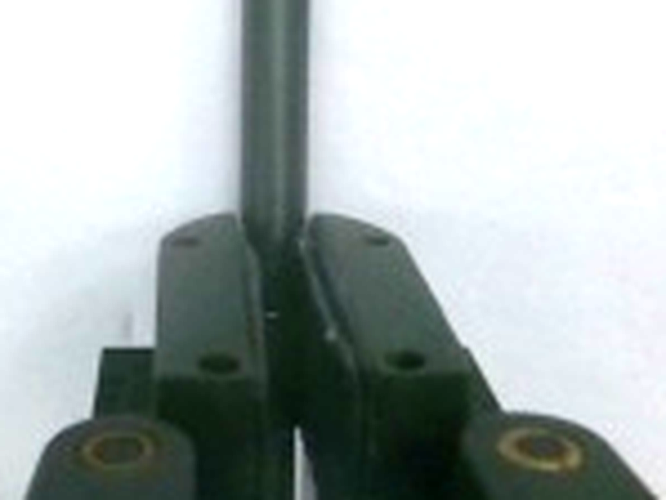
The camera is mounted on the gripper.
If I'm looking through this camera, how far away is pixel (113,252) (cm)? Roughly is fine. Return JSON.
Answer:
{"result_cm": 11}
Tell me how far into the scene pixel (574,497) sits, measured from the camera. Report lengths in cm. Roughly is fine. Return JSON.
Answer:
{"result_cm": 7}
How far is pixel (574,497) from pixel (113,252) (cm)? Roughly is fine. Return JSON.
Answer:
{"result_cm": 6}
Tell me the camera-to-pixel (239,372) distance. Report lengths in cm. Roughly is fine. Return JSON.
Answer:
{"result_cm": 7}
